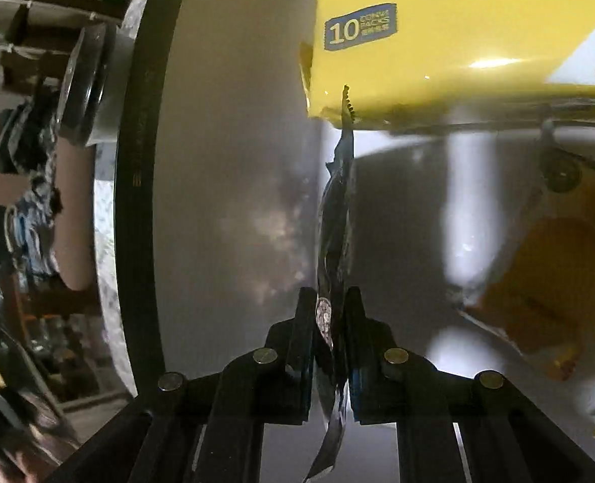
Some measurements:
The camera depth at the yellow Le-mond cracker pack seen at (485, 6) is 59 mm.
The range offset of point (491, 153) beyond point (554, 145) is 23 mm.
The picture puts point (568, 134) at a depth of 94 mm.
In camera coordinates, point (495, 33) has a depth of 59 mm.
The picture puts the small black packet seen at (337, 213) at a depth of 102 mm.
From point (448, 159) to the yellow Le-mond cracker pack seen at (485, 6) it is 86 mm.
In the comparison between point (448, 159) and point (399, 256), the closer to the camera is point (448, 159).
